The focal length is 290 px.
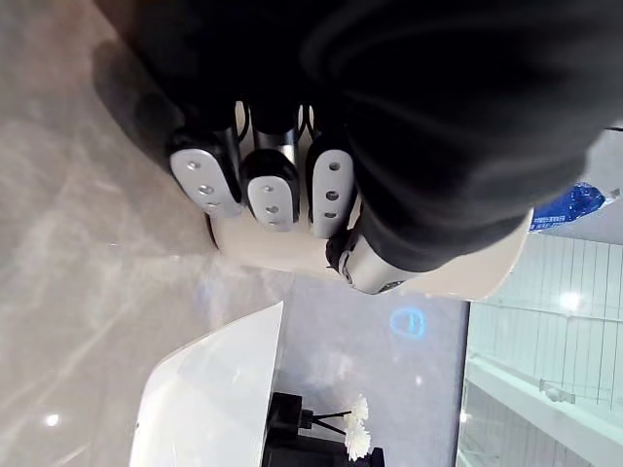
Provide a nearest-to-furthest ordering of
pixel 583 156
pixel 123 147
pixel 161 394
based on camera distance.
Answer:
pixel 583 156 → pixel 123 147 → pixel 161 394

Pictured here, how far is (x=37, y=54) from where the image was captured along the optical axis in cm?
4.7

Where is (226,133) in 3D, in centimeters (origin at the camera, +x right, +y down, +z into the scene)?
(-2.6, -3.1, 8.3)

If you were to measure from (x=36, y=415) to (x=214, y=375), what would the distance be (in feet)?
1.08

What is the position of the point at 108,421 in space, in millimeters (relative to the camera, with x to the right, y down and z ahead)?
(-58, 49, 79)

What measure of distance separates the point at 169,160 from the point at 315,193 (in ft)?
0.14

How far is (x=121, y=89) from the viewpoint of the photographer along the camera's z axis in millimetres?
67

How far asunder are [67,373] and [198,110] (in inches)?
2.65

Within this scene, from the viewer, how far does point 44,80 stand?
4.9 centimetres

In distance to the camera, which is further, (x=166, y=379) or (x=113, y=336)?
(x=166, y=379)

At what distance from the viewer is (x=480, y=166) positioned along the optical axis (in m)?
0.04

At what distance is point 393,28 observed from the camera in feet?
0.15

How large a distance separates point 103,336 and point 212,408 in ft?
1.10

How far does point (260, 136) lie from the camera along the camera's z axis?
0.338 ft

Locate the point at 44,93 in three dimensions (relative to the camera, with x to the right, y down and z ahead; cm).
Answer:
(-4.7, -2.6, 4.9)

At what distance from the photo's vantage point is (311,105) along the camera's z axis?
0.265 feet

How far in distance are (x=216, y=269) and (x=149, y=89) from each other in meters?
0.08

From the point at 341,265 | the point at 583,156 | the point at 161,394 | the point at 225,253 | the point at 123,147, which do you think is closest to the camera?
the point at 583,156

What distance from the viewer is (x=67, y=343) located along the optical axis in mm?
62

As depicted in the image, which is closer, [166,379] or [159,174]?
[159,174]

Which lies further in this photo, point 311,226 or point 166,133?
point 311,226

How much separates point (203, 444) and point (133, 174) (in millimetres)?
379

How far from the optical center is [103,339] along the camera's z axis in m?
0.07
